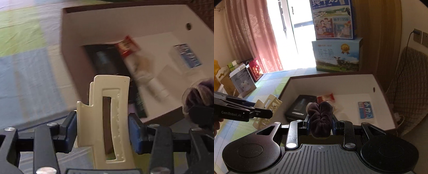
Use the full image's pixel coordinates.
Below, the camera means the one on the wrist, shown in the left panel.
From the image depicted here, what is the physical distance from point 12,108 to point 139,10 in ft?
1.115

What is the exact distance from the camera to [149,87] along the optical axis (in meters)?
0.400

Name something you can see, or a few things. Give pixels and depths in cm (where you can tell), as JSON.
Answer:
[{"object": "open box", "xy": [69, 39], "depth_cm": 32.9}, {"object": "cream hair clip", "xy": [108, 112]}]

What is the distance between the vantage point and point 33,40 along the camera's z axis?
16.75 inches

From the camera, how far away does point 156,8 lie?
1.422ft

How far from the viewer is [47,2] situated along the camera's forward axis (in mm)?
522

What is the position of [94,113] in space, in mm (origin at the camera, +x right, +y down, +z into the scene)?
(-10, 20, 145)

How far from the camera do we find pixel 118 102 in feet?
0.506

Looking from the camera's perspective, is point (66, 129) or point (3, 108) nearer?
point (66, 129)

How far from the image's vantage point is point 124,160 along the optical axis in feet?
0.455

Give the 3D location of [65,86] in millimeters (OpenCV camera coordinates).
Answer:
(-82, -1, 378)

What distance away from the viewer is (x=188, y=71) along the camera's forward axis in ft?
1.463

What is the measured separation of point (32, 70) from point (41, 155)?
1.107 feet

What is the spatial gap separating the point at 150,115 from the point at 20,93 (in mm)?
256

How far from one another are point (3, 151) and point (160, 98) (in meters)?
0.353

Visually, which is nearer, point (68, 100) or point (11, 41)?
point (68, 100)

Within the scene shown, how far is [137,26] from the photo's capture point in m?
0.460

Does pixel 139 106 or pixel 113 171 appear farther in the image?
pixel 139 106
